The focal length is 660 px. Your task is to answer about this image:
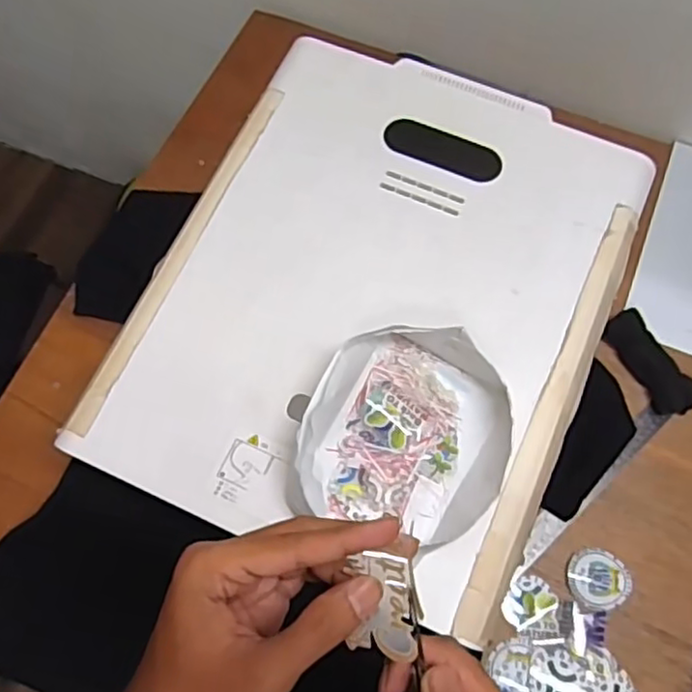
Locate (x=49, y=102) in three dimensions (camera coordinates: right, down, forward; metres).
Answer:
(-0.802, -0.657, 1.780)

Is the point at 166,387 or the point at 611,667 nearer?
the point at 166,387

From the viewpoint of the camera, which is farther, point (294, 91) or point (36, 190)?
point (36, 190)

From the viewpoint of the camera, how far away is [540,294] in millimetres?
616

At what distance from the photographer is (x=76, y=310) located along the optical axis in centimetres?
79.0

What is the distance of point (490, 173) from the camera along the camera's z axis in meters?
0.665

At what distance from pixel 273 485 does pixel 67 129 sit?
5.231ft

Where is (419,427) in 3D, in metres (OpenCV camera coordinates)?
(0.063, 0.070, 0.563)

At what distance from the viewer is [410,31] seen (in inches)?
54.82

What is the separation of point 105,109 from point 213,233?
1.330m

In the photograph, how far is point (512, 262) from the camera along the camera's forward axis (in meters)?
0.629

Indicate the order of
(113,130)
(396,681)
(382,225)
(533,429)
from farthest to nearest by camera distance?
1. (113,130)
2. (382,225)
3. (533,429)
4. (396,681)

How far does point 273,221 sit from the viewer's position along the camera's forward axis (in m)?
0.646

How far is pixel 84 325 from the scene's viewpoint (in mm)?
798

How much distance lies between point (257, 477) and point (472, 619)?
0.208m

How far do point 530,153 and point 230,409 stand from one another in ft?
1.272

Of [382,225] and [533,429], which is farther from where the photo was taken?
[382,225]

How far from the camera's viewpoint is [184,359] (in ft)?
1.948

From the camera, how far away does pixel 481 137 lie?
2.223ft

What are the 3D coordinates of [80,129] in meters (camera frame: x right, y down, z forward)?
(-0.718, -0.587, 1.781)

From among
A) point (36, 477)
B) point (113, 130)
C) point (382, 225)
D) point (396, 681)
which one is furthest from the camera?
point (113, 130)

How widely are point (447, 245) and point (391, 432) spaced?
0.645ft

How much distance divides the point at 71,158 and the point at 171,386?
1499 millimetres
